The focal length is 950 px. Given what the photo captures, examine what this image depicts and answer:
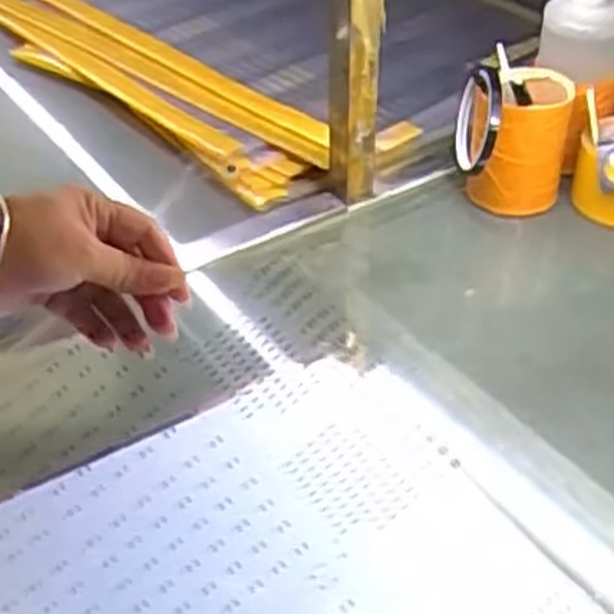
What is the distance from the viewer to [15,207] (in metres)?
0.474

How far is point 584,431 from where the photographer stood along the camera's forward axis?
2.135ft

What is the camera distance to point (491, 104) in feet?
2.565

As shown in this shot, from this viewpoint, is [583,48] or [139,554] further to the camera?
[583,48]

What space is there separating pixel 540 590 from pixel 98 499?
0.771 ft

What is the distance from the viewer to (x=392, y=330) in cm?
71.4

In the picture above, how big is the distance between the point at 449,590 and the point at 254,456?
123mm

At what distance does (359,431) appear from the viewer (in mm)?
498

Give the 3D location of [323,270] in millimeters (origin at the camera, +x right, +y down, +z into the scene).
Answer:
(14, -28, 773)

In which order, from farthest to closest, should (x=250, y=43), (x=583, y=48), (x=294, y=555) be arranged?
(x=250, y=43), (x=583, y=48), (x=294, y=555)

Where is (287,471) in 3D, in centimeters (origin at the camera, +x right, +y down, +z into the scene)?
(-1.0, 8.7, 49.7)

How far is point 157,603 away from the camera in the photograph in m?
0.478

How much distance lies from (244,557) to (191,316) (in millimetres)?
138

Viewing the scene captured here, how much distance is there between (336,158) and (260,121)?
0.302 ft

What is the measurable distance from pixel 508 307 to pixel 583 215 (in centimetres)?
10.0

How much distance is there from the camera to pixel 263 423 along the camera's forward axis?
20.14 inches

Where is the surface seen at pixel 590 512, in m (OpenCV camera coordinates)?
(0.179, 0.130, 0.585)

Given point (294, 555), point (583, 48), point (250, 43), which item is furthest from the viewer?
point (250, 43)

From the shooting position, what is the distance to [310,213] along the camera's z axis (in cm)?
82.6

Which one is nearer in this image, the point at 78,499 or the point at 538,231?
the point at 78,499

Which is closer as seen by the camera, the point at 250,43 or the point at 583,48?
the point at 583,48

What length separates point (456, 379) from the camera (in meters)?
0.679

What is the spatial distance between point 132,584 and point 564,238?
1.651 feet
